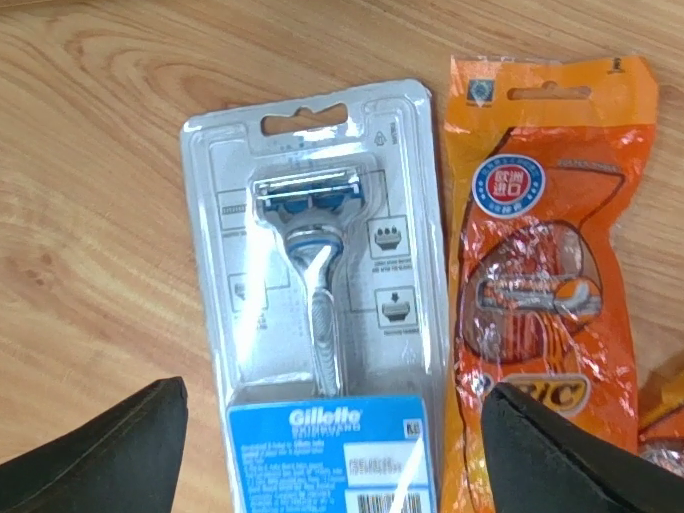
The blister pack at column 324, row 336: nearer than 79 mm to the end effector's fingertips? Write 1 for yes and 0 for no. Answer: 0
What's the sideways correction so the jaws line up with the orange bag at column 534, row 291? Roughly is fine. Use a full sentence. Answer: In the left-right direction, the orange bag at column 534, row 291 is displaced from the claw by 72 mm to the right.
The orange bag at column 534, row 291 — how far ahead of the fingertips along the approach axis? Roughly is fine. Use a full sentence. Answer: Along the gripper's pointing direction, the orange bag at column 534, row 291 lies ahead of the fingertips by 71 mm.
